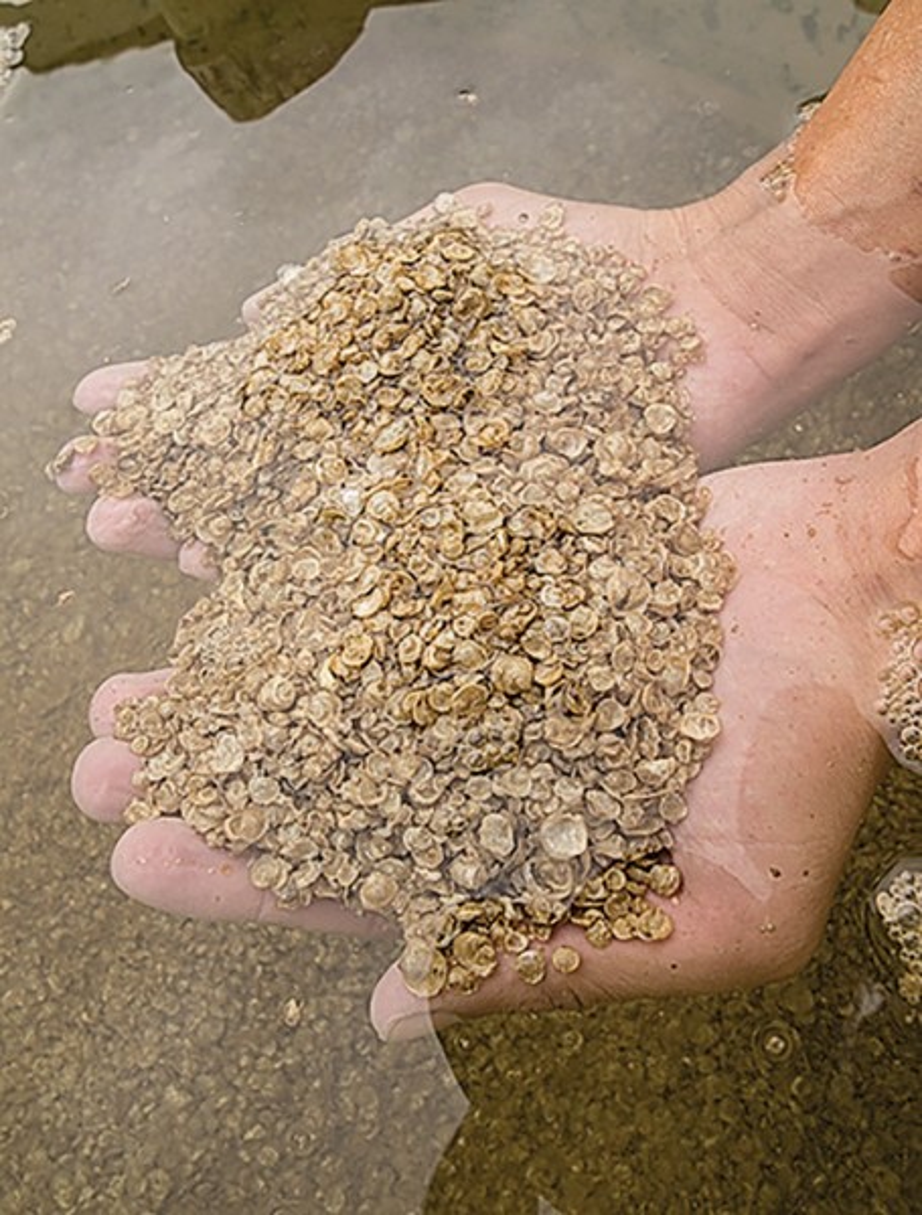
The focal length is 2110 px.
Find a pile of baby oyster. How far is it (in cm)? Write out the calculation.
Location: (436, 594)
Edges: (412, 223), (467, 989)
Size in the image = √((467 - 412)² + (989 - 223)²) = 768 px
True size ≈ 18.0 cm
Depth = focal length · true size / size in the image = 2110 · 18.0 / 768 = 49.5 cm
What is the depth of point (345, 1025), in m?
0.518
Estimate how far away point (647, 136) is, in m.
0.642
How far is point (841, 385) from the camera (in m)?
0.592
